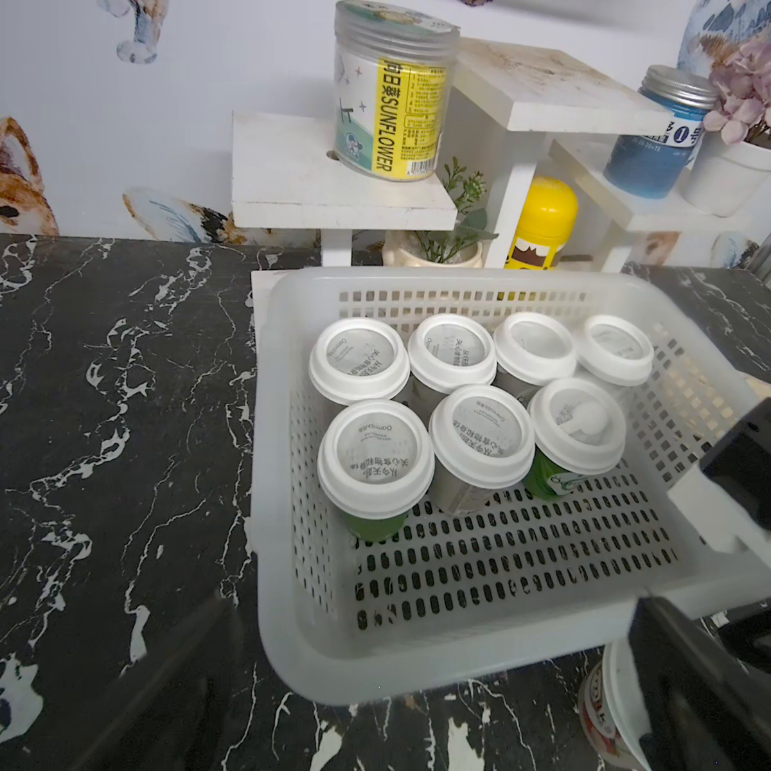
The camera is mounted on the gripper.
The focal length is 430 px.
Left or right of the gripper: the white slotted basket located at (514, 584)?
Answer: Right, as far as I can tell.
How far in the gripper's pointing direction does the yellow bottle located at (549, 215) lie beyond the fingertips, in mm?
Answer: 379mm in the pointing direction.
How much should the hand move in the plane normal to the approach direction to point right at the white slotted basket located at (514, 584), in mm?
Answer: Go 52mm to the right and 167mm down.
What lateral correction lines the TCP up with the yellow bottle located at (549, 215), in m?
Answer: Something like 0.108m to the right.
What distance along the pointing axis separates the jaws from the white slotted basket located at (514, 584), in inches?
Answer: Looks like 5.6in.
